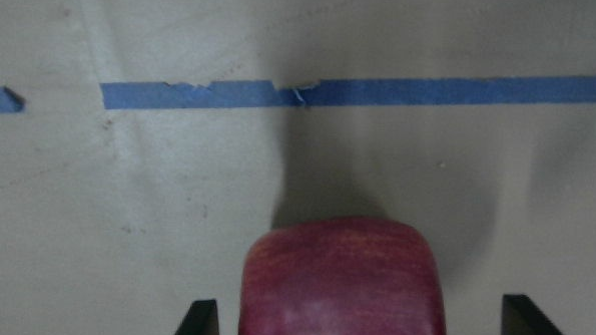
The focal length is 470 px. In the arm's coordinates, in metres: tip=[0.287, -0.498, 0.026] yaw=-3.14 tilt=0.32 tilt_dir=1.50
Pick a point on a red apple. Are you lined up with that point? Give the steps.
Red apple: pixel (342, 302)
Where the gripper would land: (356, 307)
Offset right in the picture ≈ -0.005 m
Offset up in the picture ≈ 0.017 m
Picture right, in the arm's axes = (cos(yaw), sin(yaw)) = (cos(-3.14), sin(-3.14)) = (-1.000, -0.002)
Picture up, in the arm's axes = (-sin(yaw), cos(yaw)) = (0.002, -1.000)
Move = offset right × picture right + offset up × picture up = -0.005 × (-1.000, -0.002) + 0.017 × (0.002, -1.000) = (0.005, -0.017) m
New position = tip + move = (0.287, -0.498) + (0.005, -0.017) = (0.292, -0.515) m
Distance to move = √(0.005² + (-0.017)²) = 0.018 m
Lined up (within 0.02 m)? 0.018 < 0.02, so yes
